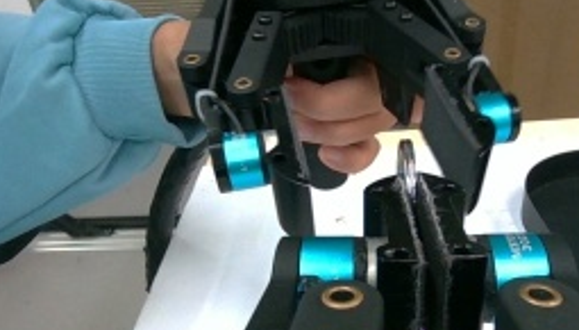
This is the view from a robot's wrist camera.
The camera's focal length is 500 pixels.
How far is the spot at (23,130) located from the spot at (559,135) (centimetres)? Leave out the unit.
51.5
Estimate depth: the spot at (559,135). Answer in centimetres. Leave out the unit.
53.4
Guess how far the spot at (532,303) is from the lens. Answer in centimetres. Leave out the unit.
6.3
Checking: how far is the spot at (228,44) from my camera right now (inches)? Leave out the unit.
6.9
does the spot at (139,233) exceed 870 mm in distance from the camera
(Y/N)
Y.
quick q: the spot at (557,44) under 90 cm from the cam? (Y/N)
N.
